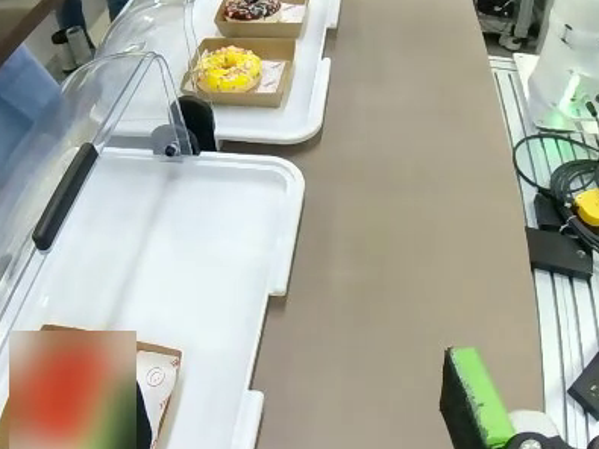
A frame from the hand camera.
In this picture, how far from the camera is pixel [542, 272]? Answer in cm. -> 71.9 cm.
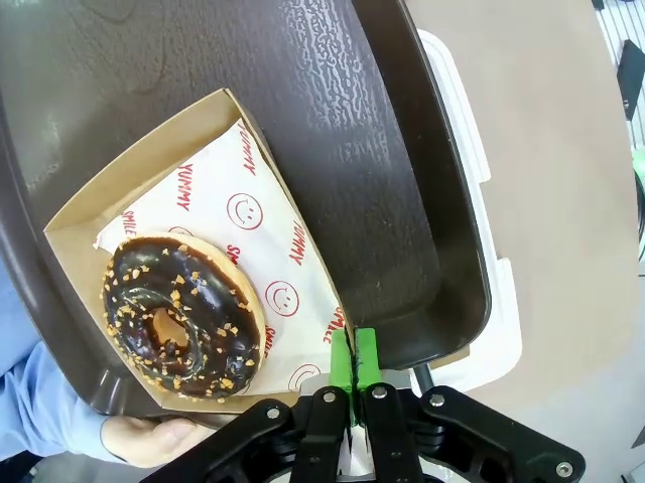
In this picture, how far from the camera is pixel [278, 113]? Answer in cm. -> 19.5 cm.
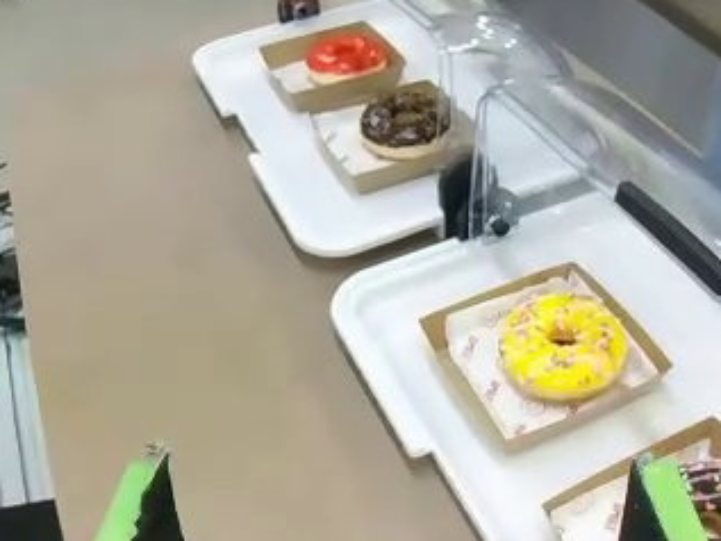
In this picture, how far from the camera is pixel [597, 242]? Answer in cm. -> 69.4 cm.
